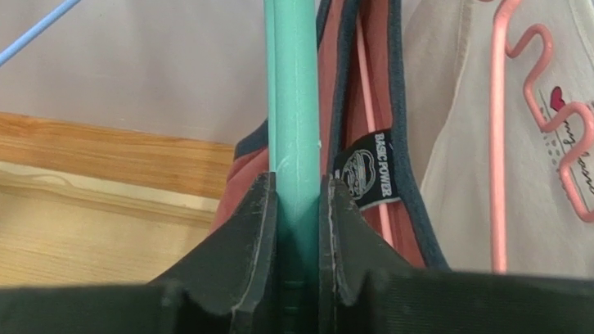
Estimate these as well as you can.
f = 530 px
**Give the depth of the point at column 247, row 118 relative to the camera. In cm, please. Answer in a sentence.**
The z-distance from the camera to the point at column 247, row 118 is 63.0 cm.

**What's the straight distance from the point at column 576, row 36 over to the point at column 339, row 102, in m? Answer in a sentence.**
Taking depth into account, the point at column 576, row 36 and the point at column 339, row 102 are 0.128 m apart.

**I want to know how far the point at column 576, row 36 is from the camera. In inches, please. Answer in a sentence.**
The distance from the camera to the point at column 576, row 36 is 9.6 in.

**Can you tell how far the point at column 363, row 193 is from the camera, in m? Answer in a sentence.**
The camera is separated from the point at column 363, row 193 by 0.262 m.

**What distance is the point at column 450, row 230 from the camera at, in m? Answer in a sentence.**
The estimated depth of the point at column 450, row 230 from the camera is 0.347 m.

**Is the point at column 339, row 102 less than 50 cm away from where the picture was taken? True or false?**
True

